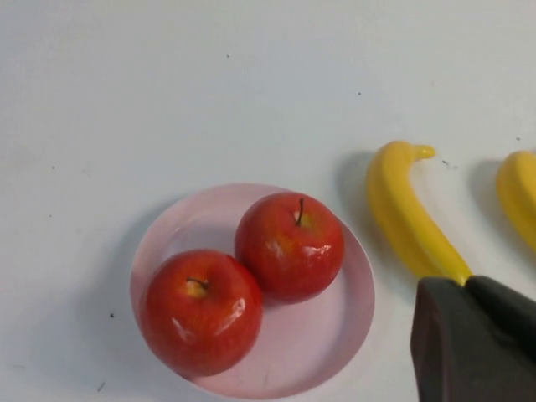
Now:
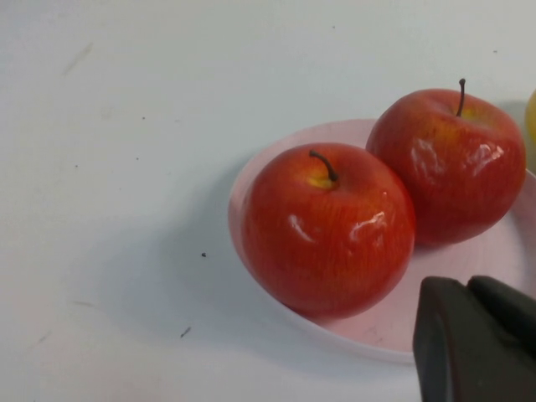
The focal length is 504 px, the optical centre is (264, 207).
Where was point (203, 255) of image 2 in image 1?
[111, 315]
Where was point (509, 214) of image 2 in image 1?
[342, 268]
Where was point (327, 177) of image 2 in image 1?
[200, 287]
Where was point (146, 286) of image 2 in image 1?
[66, 347]
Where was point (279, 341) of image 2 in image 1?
[170, 388]
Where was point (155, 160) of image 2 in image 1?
[65, 218]
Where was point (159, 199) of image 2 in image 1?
[71, 261]
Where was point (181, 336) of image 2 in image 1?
[97, 390]
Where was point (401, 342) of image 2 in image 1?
[256, 382]
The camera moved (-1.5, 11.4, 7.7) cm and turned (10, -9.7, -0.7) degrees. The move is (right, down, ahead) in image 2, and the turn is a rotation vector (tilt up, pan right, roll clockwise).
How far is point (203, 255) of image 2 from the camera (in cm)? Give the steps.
Same point in image 1: (111, 315)
Lens distortion: small
Corrected for the turn = (111, 315) rotated by (-10, 9.7, 0.7) degrees = (193, 404)
Parallax in y = 404 − 255 = 149 px
Pixels from centre = 404 − 207 = 197 px
Depth = (focal length × move down − pixels from centre × move ahead) / parallax = (504 × 11.4 − 197 × 7.7) / 149 = (5745.6 − 1516.9) / 149 = 4228.7 / 149 = 28.4 cm
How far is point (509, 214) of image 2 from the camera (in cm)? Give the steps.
Same point in image 1: (342, 268)
Lens distortion: small
Corrected for the turn = (342, 268) rotated by (-10, 9.7, 0.7) degrees = (436, 367)
Parallax in y = 367 − 214 = 153 px
Pixels from centre = 367 − 207 = 160 px
Depth = (focal length × move down − pixels from centre × move ahead) / parallax = (504 × 11.4 − 160 × 7.7) / 153 = (5745.6 − 1232) / 153 = 4513.6 / 153 = 29.5 cm
